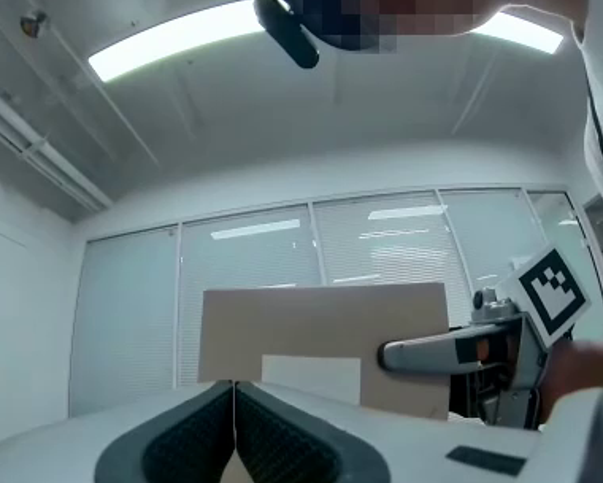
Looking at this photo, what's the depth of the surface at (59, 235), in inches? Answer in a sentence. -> The distance from the camera to the surface at (59, 235) is 66.1 inches.
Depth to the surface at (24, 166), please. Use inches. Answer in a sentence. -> The camera sees the surface at (24, 166) at a depth of 51.3 inches.
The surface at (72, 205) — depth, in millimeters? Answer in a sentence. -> Looking through the camera, the surface at (72, 205) is about 1941 millimeters away.
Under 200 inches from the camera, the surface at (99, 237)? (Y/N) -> Y
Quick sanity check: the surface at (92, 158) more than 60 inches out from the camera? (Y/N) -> Y
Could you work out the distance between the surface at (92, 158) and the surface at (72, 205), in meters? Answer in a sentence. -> A string stretched from the surface at (92, 158) to the surface at (72, 205) would measure 0.652 meters.
